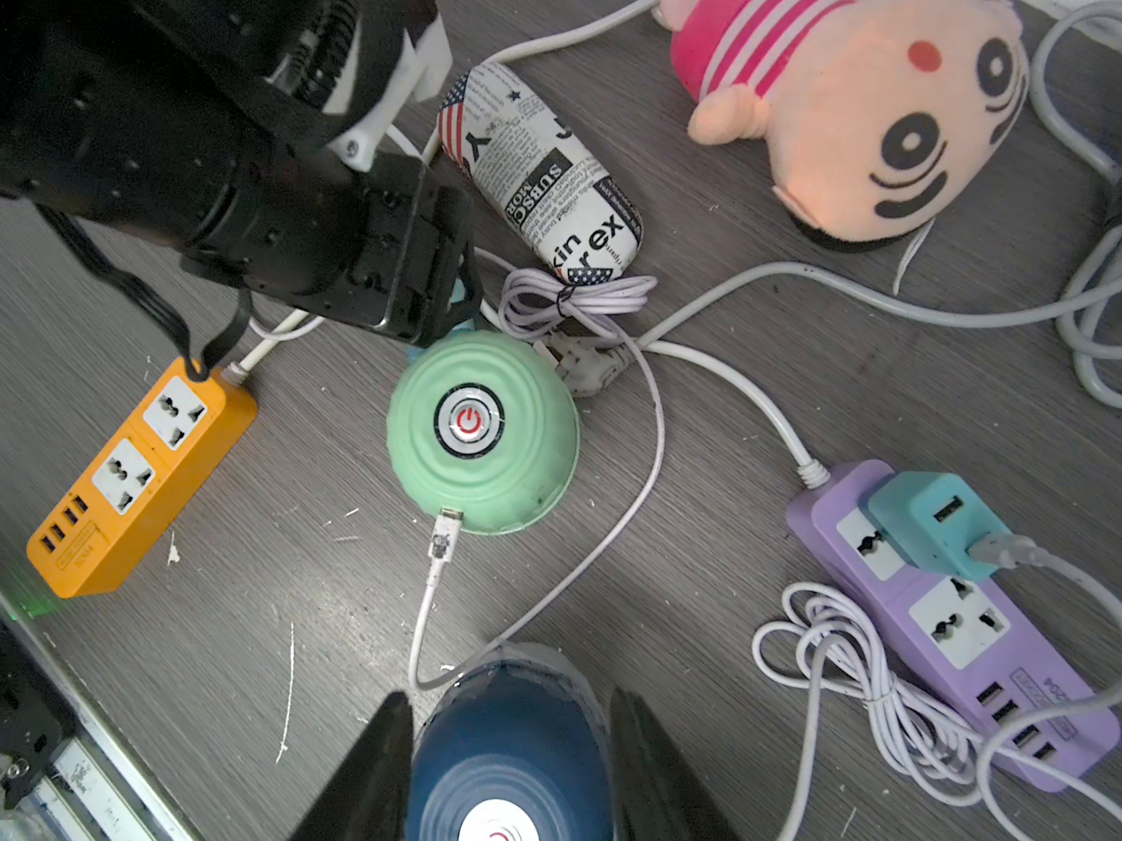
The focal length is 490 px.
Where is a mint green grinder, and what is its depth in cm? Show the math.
Location: (484, 417)
Opposite edges: (394, 390), (573, 473)
Size in the image = sqrt((573 - 394)^2 + (473 - 390)^2) = 197 px
Actual size: about 8.0 cm
Depth = focal length * actual size / size in the image = 490 * 8.0 / 197 = 19.9 cm
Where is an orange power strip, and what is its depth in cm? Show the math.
Location: (175, 438)
Opposite edges: (53, 589), (222, 379)
Size in the image = sqrt((222 - 53)^2 + (589 - 379)^2) = 270 px
Actual size: about 16.2 cm
Depth = focal length * actual size / size in the image = 490 * 16.2 / 270 = 29.4 cm
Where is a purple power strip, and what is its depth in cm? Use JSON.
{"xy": [957, 630], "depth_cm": 23.6}
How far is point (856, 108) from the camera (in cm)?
22.3
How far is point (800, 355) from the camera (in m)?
0.290
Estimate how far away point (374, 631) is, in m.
0.303
